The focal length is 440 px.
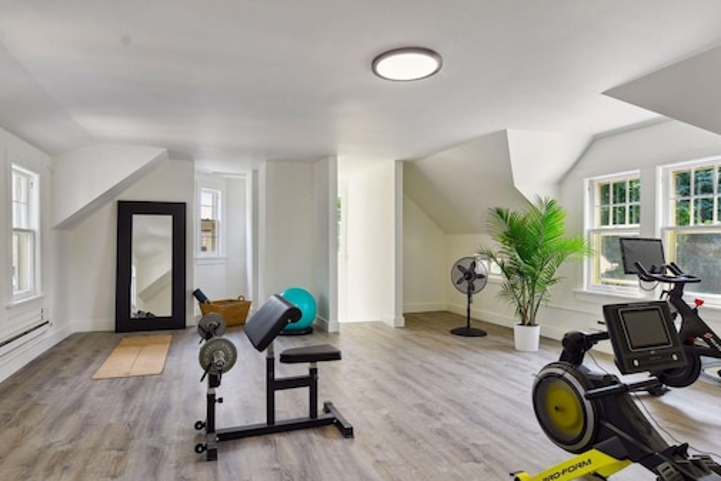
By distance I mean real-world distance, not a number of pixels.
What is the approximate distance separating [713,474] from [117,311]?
6.28 meters

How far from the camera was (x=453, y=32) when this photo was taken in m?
2.62

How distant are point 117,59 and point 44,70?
609 mm

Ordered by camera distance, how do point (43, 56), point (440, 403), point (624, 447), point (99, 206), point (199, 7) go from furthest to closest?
point (99, 206), point (440, 403), point (43, 56), point (199, 7), point (624, 447)

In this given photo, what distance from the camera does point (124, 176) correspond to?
5400 millimetres

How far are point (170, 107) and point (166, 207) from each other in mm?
2595

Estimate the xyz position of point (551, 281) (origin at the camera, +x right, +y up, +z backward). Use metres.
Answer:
(2.25, -0.50, -5.22)

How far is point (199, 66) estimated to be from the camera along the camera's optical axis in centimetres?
304

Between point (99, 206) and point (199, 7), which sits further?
point (99, 206)

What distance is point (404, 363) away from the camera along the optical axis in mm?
4608

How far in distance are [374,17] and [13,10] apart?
6.17 ft

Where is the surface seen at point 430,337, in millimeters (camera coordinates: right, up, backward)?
(939, -1317, -5898)

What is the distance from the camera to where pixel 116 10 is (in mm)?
2289

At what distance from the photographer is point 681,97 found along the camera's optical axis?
3.35 metres

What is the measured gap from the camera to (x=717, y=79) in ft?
10.1

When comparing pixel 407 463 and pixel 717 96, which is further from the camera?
pixel 717 96

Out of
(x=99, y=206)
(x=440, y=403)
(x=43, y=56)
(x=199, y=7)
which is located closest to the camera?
(x=199, y=7)

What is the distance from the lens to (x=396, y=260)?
6.62 metres

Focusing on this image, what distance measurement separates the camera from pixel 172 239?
6.22 meters

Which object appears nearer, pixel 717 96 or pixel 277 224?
pixel 717 96

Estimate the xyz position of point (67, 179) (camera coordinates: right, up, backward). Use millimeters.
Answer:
(-3557, 740, -5257)

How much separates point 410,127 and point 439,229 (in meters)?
3.71

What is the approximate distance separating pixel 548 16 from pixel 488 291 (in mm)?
5258
